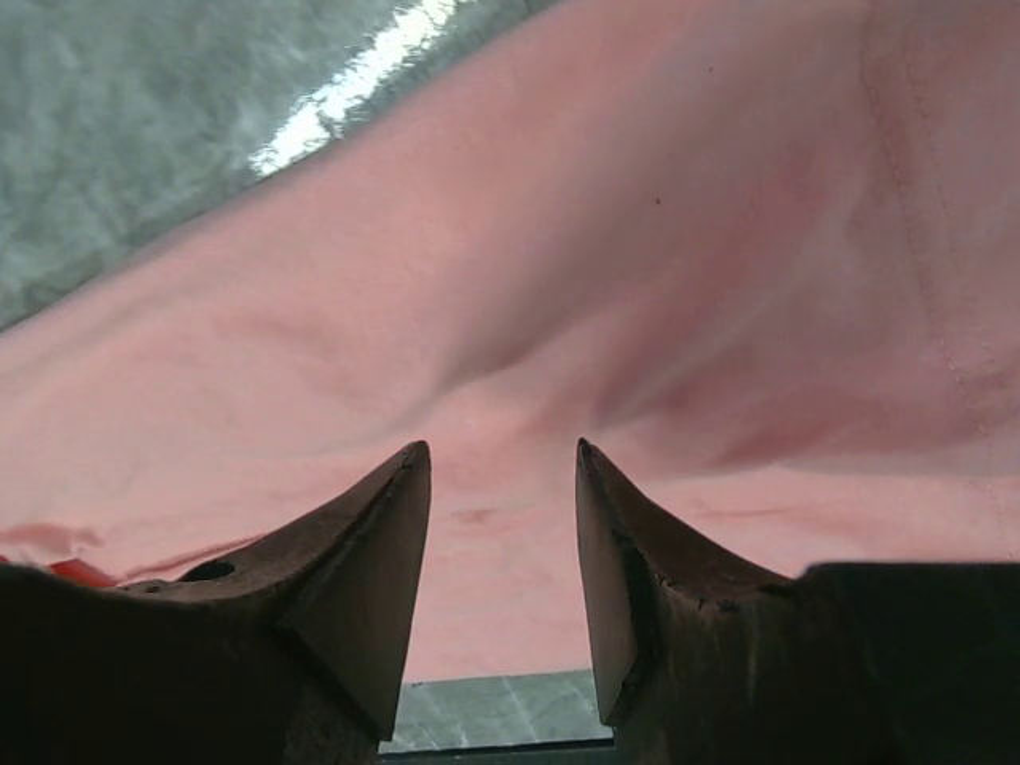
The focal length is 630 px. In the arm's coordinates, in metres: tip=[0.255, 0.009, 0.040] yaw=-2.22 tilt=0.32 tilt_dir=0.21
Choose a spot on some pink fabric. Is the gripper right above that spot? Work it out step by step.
Pink fabric: pixel (706, 238)
Where the gripper would land: (533, 375)
Offset right in the picture ≈ 0.039 m
Offset up in the picture ≈ 0.046 m
Picture right, in the arm's axes = (cos(yaw), sin(yaw)) = (cos(-2.22), sin(-2.22)) = (-0.605, -0.797)
Picture up, in the arm's axes = (-sin(yaw), cos(yaw)) = (0.797, -0.605)
Move = offset right · picture right + offset up · picture up = 0.039 · (-0.605, -0.797) + 0.046 · (0.797, -0.605) = (0.013, -0.059) m
Target = tip + move = (0.255, 0.009) + (0.013, -0.059) = (0.268, -0.050) m
Distance to move = √(0.013² + (-0.059)²) = 0.060 m
Lined up (within 0.02 m)? 0.060 ≥ 0.02, so no
